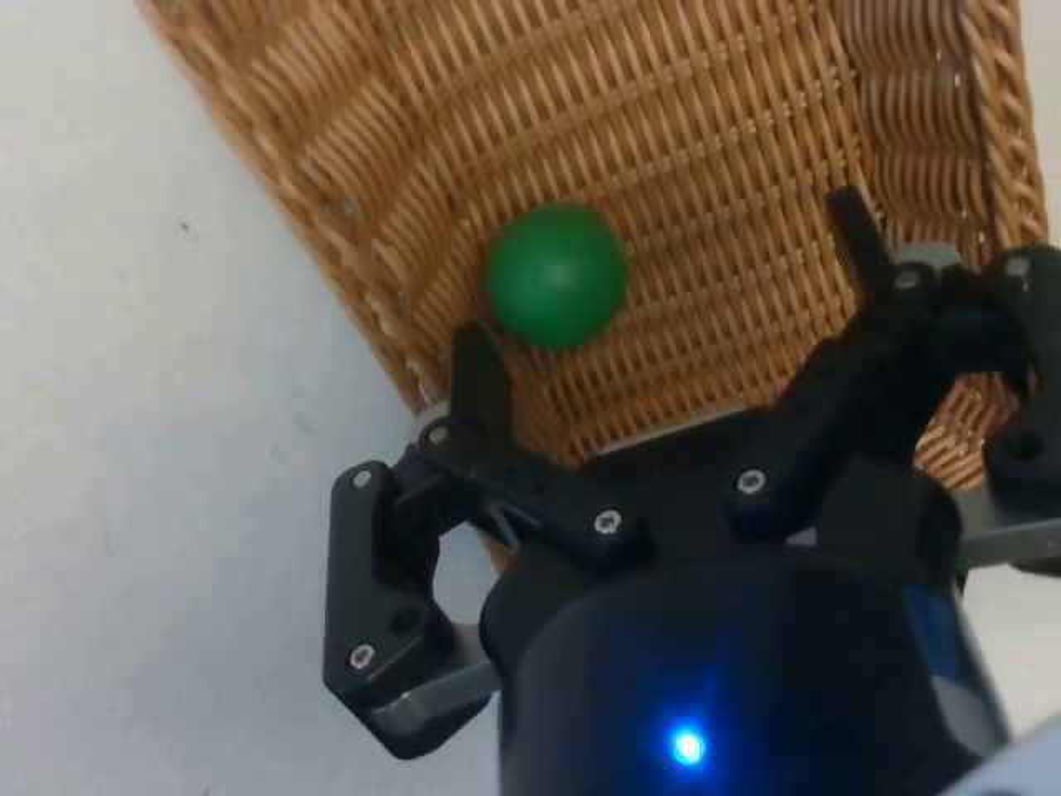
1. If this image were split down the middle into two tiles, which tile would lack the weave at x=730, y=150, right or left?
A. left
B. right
A. left
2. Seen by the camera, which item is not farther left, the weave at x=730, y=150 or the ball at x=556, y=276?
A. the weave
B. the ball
A. the weave
